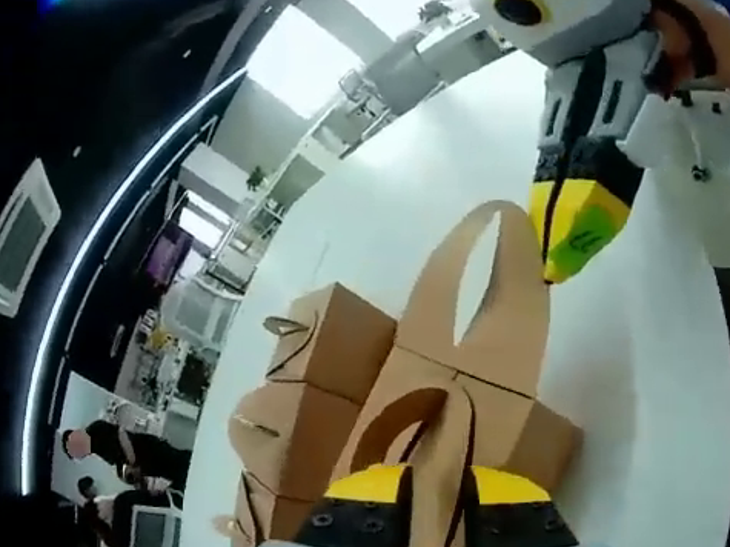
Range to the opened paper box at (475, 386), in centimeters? 13.2
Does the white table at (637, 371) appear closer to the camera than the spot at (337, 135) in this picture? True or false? true
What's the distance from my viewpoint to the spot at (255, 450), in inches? 9.3
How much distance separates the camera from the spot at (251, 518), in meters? 0.202
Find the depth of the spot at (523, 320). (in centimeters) 12.9
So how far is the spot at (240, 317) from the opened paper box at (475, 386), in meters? 0.987
